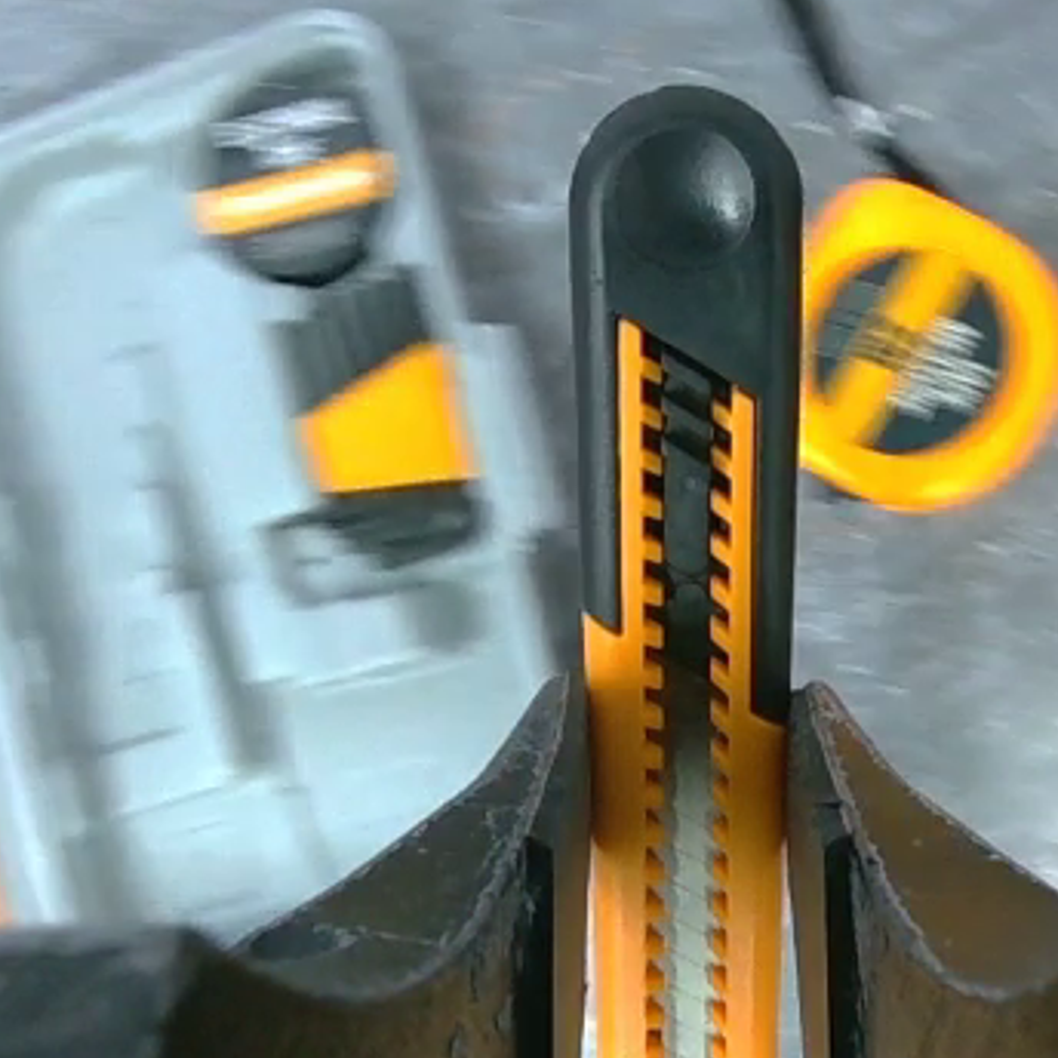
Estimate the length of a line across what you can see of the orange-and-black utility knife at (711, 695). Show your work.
Actual size ~ 2.3 cm
Edge pixels: (592, 695), (788, 695)
Apparent size = 788 - 592 = 196 px
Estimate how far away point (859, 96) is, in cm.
25.6
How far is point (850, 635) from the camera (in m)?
0.255
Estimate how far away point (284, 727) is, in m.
0.267
